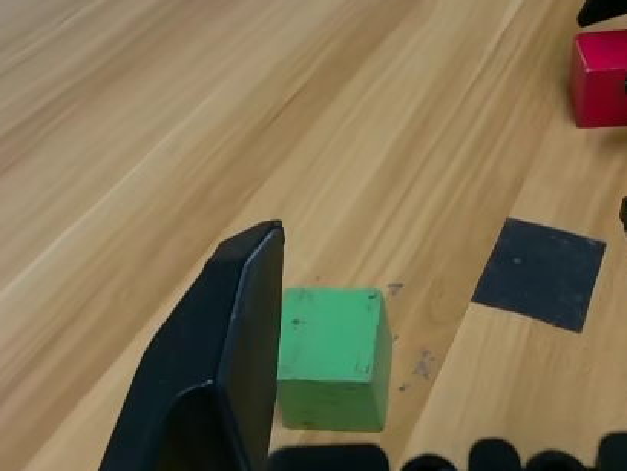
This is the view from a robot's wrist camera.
Operator: Is the surface at column 442, row 2 nearer than 11 in to the camera or not?
Robot: No
Operator: What's the depth of the surface at column 204, row 175 in this frame (inches)? Leave out the unit.
Robot: 14.1
Operator: Give the depth of the surface at column 80, row 309 relative to the camera. (Unit: inches) Leave out the unit.
Robot: 12.0
Operator: does the surface at column 244, row 46 sit closer to the lens than the surface at column 615, row 367 does
Robot: No
Operator: Which is farther away in this picture, the surface at column 523, row 368 or the surface at column 580, row 137?
Robot: surface at column 580, row 137
